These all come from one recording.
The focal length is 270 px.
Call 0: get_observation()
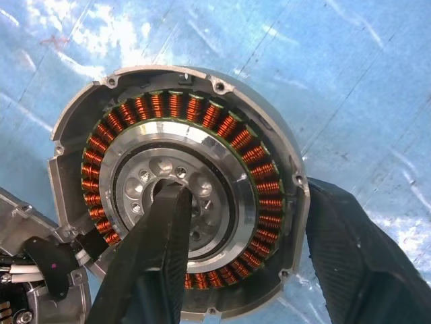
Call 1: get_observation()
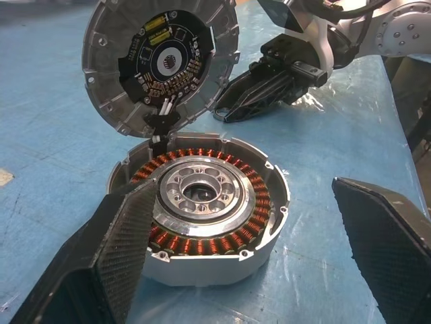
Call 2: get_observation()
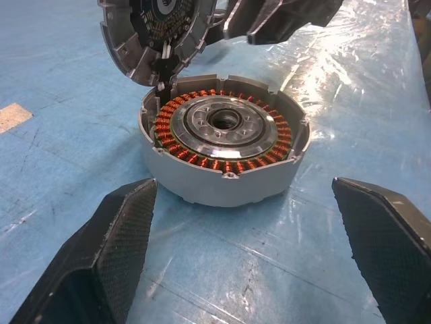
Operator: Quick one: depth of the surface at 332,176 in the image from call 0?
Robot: ~11.5 centimetres
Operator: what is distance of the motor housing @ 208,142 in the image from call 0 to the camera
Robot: ~8.9 centimetres
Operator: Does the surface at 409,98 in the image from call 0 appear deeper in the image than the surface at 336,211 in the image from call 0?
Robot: yep
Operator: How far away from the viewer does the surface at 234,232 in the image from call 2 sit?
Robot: ~13.1 centimetres
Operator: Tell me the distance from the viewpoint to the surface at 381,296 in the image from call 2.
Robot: ~7.5 centimetres
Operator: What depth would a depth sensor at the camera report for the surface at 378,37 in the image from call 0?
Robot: ~10.4 centimetres
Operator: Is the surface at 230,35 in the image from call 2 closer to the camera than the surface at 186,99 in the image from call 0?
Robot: nope
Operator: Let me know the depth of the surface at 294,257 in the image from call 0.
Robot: ~9.1 centimetres
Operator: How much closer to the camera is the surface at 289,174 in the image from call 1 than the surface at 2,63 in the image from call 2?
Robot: 3.1 centimetres
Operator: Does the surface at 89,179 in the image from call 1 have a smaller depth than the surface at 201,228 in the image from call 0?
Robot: nope
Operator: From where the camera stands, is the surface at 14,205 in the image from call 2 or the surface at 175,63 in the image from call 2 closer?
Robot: the surface at 14,205 in the image from call 2
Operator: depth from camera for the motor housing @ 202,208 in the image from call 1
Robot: ~13.4 centimetres
